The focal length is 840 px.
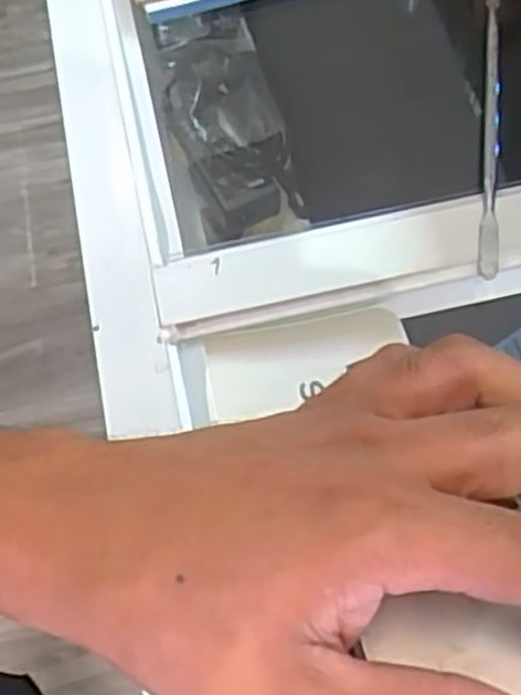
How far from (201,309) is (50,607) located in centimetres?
12.4

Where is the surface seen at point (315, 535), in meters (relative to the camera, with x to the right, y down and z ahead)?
(0.013, 0.045, 0.208)

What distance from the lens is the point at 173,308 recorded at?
310 millimetres

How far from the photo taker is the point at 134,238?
314mm

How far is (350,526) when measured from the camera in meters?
0.207

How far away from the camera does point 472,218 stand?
313 millimetres

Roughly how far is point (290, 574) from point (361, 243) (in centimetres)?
14.9

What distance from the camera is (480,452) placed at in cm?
22.1

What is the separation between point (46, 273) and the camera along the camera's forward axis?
4.855 ft

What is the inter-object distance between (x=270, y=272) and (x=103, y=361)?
2.78 inches

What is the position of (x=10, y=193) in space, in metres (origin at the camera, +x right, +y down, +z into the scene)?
(-0.466, -0.287, 1.534)

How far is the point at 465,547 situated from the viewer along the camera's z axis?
20.8 centimetres

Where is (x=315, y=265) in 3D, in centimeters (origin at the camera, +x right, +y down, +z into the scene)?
(2.1, -3.1, 31.6)

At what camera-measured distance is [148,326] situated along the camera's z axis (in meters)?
0.311

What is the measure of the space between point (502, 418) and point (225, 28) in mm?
522

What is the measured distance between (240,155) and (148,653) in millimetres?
454

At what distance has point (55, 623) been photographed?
22.6 cm
